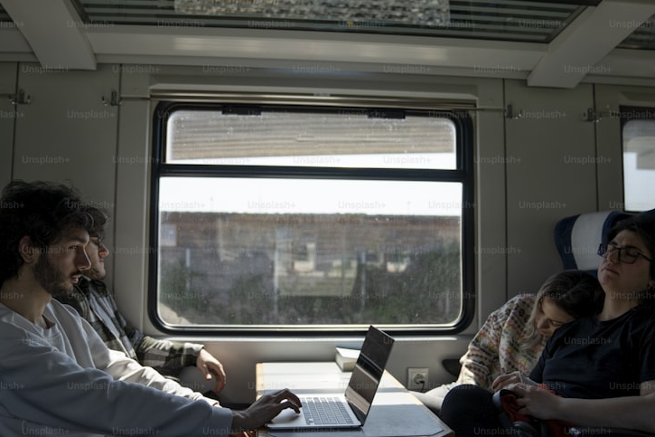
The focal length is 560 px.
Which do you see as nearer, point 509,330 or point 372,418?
point 372,418

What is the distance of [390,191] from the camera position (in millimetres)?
3225

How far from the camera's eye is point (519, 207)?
3217 millimetres

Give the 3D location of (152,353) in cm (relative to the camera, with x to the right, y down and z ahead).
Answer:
(-88, 68, 279)

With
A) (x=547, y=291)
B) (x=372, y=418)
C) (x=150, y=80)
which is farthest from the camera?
(x=150, y=80)

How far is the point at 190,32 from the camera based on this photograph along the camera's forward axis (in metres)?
2.68

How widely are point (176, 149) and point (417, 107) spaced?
1381mm

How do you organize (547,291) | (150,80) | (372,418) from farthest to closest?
(150,80) > (547,291) > (372,418)

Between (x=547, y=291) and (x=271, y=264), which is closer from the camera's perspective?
(x=547, y=291)

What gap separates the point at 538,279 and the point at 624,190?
0.76 m

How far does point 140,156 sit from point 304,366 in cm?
141

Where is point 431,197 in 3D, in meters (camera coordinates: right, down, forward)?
(0.60, -0.12, 3.25)

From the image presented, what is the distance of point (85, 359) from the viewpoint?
6.36 feet

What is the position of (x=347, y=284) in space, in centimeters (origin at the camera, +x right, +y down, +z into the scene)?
(11, 38, 319)

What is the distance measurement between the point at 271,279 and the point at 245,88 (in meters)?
1.06

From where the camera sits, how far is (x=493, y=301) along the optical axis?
318cm

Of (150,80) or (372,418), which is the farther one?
(150,80)

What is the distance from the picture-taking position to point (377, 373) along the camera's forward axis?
1.91 m

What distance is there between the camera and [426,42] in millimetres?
2804

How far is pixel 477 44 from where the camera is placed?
9.33 ft

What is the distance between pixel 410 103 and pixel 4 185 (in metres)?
2.23

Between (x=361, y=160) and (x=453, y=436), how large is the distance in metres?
1.78

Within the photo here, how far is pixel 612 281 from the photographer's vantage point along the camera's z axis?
212cm
